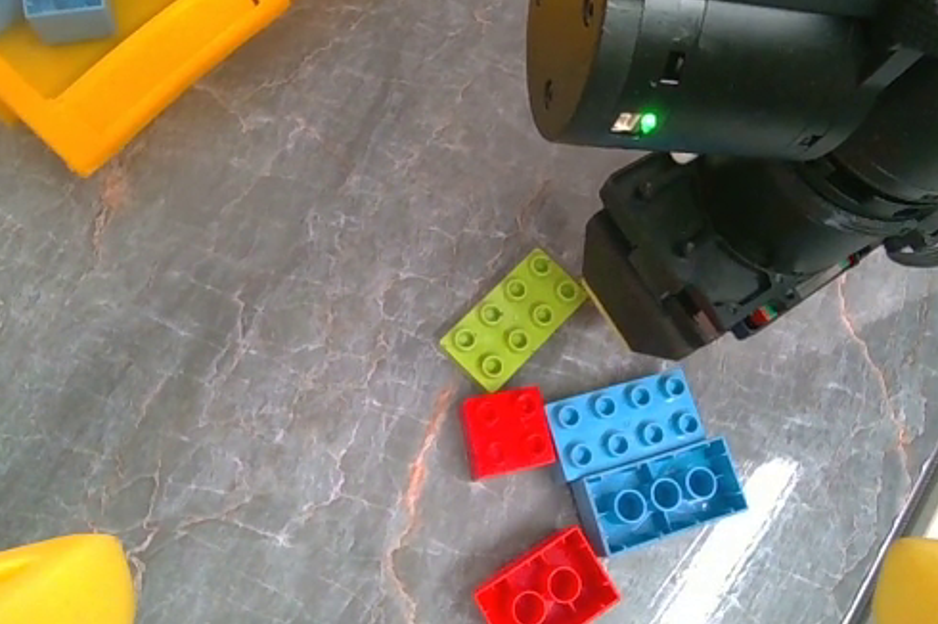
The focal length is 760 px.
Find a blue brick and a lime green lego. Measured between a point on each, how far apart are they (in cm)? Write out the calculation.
Blue brick: pixel (669, 492), depth ≈ 30.4 cm
Lime green lego: pixel (521, 314), depth ≈ 32.7 cm
Offset in the image plane ≈ 9.2 cm
Depth offset = 32.7 - 30.4 = 2.3 cm
Total distance = √(offset in the image plane² + depth offset²) = √(9.2² + 2.3²) = 9.5 cm
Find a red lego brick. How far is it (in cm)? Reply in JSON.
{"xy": [554, 588], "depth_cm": 28.6}
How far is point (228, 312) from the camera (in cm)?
31.4
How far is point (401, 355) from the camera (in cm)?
32.1
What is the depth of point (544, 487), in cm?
31.4
